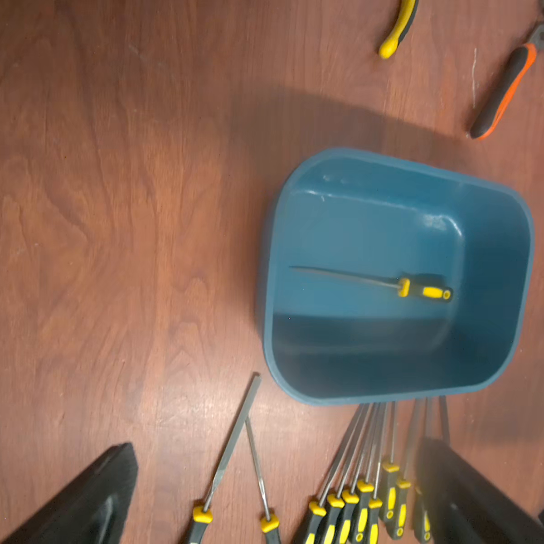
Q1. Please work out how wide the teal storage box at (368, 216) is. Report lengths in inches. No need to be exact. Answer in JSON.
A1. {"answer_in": 7}

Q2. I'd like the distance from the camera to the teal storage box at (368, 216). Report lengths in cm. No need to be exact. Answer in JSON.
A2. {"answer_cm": 28}

